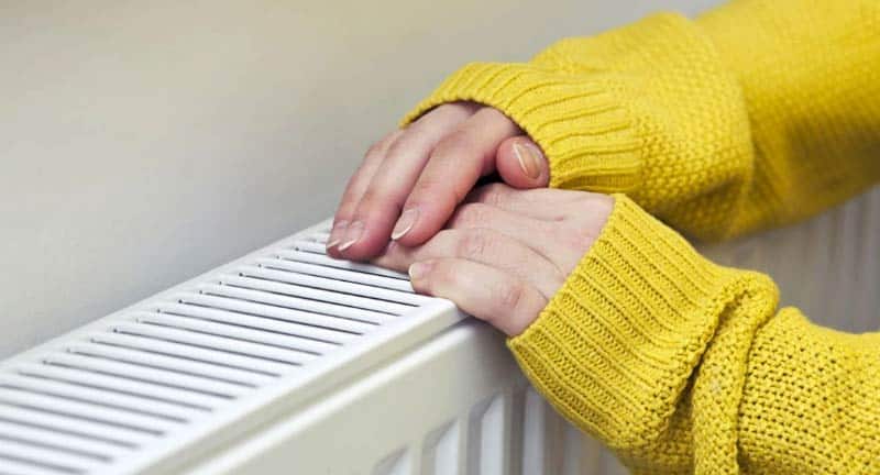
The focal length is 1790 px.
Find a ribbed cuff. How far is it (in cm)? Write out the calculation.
Location: (625, 329)
Opposite edges: (579, 426), (671, 230)
Apparent size = sqrt((671 - 579)^2 + (426 - 230)^2) = 217 px
True size ≈ 9.8 cm
Depth = focal length * true size / apparent size = 1790 * 9.8 / 217 = 80.8 cm
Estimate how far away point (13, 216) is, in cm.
78.2
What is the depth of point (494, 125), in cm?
85.7
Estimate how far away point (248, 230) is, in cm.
91.1
